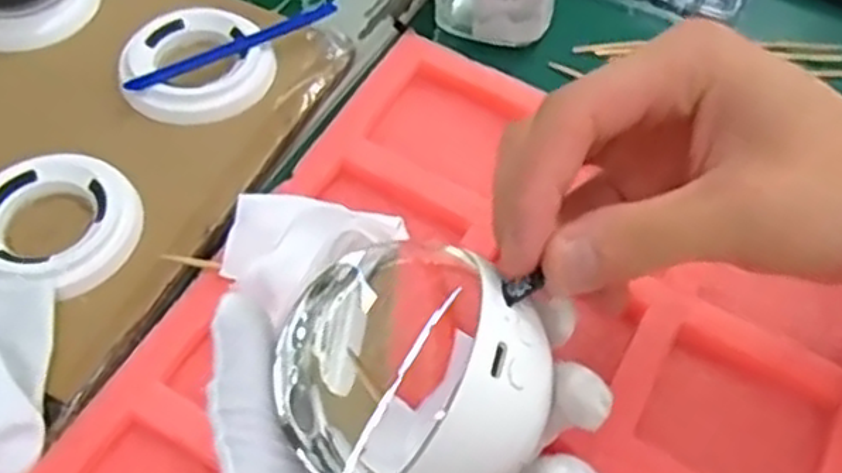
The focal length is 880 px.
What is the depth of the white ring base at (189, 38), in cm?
41.6
